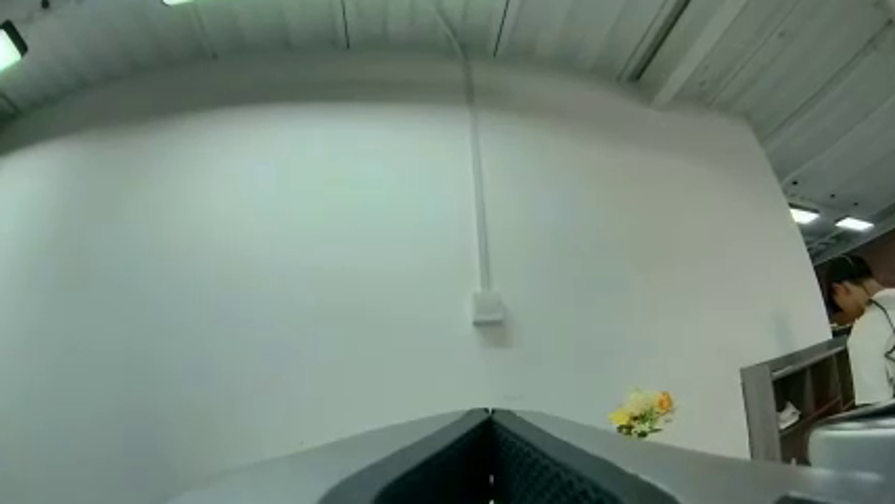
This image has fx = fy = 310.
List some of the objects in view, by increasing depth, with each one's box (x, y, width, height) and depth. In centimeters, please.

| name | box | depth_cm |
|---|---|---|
| yellow flower bouquet | [609, 391, 66, 48] | 62.7 |
| white wall socket | [473, 291, 35, 35] | 90.0 |

